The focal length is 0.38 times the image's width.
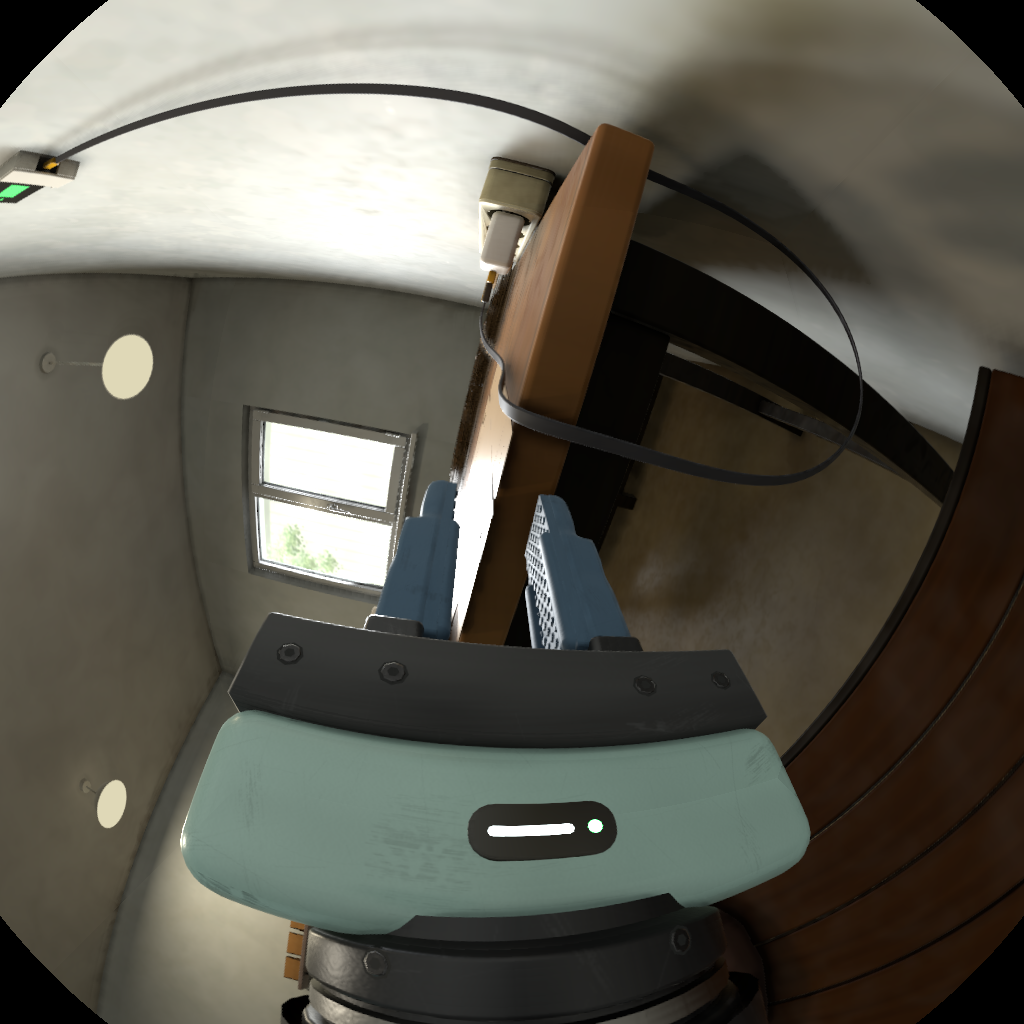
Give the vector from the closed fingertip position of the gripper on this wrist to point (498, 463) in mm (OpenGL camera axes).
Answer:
(1, 26, -31)

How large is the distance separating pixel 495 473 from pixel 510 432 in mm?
28

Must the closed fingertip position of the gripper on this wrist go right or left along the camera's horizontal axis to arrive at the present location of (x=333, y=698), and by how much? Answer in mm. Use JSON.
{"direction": "left", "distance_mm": 19}

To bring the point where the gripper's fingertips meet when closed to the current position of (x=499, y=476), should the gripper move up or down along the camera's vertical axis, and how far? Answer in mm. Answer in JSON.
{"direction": "up", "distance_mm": 18}

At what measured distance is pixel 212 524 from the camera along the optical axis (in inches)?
84.86

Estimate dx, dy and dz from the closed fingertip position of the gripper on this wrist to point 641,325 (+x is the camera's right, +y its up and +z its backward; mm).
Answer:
(83, 111, -49)

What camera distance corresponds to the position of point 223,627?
2537mm

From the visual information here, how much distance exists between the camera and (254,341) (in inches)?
67.73

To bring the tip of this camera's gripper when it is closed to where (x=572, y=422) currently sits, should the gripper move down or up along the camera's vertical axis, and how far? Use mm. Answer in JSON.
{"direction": "up", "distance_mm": 43}

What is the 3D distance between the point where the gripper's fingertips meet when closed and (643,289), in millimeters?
151

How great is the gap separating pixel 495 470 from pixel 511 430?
0.031m

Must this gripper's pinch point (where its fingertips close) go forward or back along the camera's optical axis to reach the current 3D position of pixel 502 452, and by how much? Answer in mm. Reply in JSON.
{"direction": "forward", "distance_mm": 25}

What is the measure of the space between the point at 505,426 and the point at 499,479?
3.3 centimetres

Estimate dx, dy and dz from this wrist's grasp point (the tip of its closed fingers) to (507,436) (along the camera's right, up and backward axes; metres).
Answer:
(0.005, 0.036, -0.019)

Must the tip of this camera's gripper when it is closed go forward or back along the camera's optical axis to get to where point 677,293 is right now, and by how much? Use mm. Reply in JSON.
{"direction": "forward", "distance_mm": 32}

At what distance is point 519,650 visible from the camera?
66mm

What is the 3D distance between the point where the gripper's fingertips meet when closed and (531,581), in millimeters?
29

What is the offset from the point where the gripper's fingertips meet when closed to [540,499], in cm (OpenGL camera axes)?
(1.8, 0.8, 0.8)

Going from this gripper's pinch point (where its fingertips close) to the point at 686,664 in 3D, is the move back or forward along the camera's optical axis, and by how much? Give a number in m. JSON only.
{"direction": "back", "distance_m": 0.085}

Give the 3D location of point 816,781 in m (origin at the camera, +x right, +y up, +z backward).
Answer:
(0.252, -0.223, -0.200)
